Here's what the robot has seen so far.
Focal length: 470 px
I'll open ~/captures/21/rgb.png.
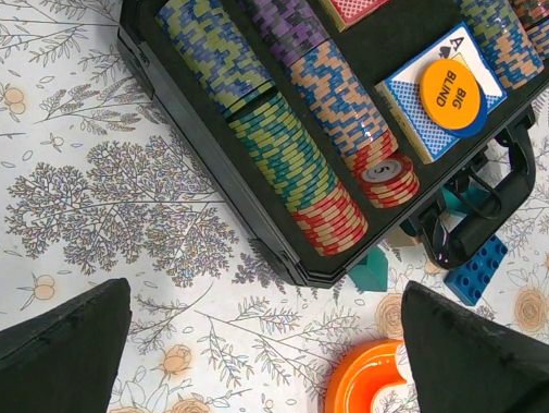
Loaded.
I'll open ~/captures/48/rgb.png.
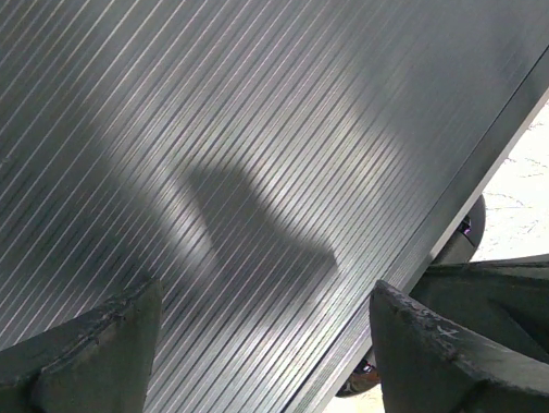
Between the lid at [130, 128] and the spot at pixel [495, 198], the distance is 25.3 centimetres.
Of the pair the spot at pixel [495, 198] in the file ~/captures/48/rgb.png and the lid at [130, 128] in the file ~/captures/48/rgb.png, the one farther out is the spot at pixel [495, 198] in the file ~/captures/48/rgb.png.
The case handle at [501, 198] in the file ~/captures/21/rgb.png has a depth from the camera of 37.1 centimetres.
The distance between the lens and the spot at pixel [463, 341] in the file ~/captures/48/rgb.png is 9.2 centimetres.
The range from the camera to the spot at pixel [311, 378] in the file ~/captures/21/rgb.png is 33.3 centimetres.
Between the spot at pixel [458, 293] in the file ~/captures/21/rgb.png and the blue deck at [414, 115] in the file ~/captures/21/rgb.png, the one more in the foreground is the blue deck at [414, 115] in the file ~/captures/21/rgb.png.
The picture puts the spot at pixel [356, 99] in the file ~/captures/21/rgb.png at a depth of 29.4 centimetres.
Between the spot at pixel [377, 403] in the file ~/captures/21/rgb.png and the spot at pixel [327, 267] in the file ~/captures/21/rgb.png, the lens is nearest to the spot at pixel [327, 267] in the file ~/captures/21/rgb.png.
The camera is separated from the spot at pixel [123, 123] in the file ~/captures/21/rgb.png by 30.8 centimetres.
